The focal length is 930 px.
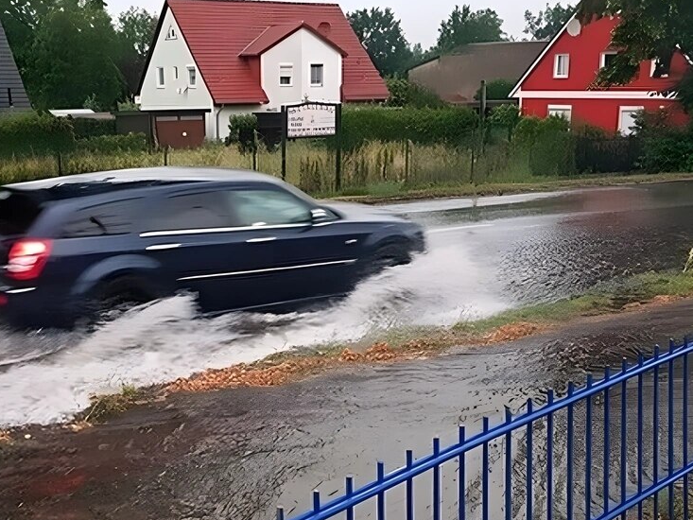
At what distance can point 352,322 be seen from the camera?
971cm

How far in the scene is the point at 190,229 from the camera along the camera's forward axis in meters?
9.29

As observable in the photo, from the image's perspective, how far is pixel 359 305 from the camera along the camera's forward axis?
10273 mm

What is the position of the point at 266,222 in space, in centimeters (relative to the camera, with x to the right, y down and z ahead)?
(-85, -39, 982)

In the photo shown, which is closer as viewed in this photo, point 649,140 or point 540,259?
point 540,259

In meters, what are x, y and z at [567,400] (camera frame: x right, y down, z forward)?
(0.73, 0.46, 3.15)

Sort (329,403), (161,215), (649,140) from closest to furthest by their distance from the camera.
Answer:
(329,403) → (161,215) → (649,140)

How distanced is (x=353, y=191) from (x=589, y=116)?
2746cm

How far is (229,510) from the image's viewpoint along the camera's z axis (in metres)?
5.19

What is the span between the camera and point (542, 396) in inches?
283

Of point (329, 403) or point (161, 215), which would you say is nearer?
point (329, 403)

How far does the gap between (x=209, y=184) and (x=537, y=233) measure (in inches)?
332

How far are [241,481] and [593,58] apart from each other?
1772 inches

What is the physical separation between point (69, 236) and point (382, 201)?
1358 centimetres

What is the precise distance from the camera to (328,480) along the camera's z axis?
559cm

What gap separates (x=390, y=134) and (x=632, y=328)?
57.0ft

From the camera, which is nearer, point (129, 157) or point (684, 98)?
point (129, 157)

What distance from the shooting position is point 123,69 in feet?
245

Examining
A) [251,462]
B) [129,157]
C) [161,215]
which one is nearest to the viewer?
[251,462]

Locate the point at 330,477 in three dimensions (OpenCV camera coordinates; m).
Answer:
(-0.10, 1.32, 5.63)

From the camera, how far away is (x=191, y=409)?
6.87 m

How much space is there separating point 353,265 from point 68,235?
338cm

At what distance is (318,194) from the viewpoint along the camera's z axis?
2234 centimetres
